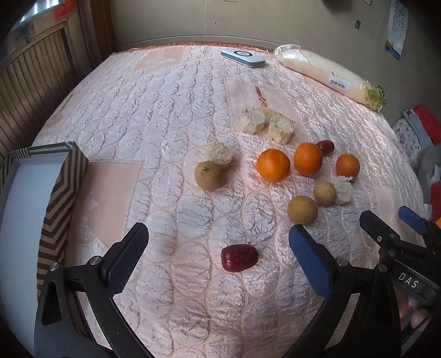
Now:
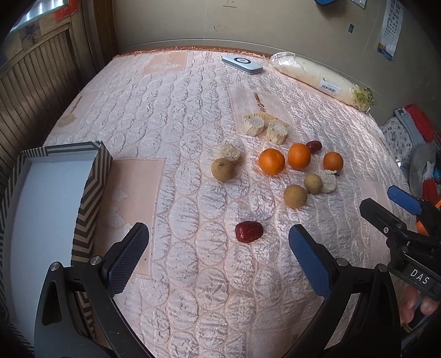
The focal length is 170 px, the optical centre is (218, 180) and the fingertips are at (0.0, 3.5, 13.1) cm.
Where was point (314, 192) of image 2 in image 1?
[326, 204]
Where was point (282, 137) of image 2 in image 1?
[287, 135]
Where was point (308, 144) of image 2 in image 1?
[318, 144]
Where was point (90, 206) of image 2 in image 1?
[58, 216]
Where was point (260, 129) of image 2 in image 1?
[260, 126]
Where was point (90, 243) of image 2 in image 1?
[60, 255]
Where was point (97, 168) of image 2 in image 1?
[67, 172]
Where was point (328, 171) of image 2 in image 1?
[343, 178]
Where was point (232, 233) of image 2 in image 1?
[217, 259]
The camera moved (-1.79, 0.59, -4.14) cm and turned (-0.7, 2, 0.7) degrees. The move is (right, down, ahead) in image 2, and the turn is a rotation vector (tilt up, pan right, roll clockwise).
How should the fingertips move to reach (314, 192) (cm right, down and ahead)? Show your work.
Match in image 1: (326, 204)
Lens distortion: too large to triangulate
Estimated depth ≈ 18.8 cm
Right of the camera ≈ 12.1 cm
Down from the camera ≈ 1.6 cm
From the fingertips = (right, down, depth) − fingertips = (12.1, 1.6, 18.8) − (0.0, 3.5, 13.1) = (12.1, -1.9, 5.7) cm
Between the fingers? no
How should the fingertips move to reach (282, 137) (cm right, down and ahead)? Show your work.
Match in image 1: (287, 135)
Lens distortion: small
Corrected for the turn = (287, 135) rotated by (0.7, -2, -0.7) degrees = (280, 133)
Shift in y = 133 − 137 = -4 px, too small to triangulate
Estimated depth ≈ 22.0 cm
Right of the camera ≈ 8.9 cm
Down from the camera ≈ -5.9 cm
From the fingertips = (right, down, depth) − fingertips = (8.9, -5.9, 22.0) − (0.0, 3.5, 13.1) = (8.9, -9.4, 8.9) cm
Between the fingers? no
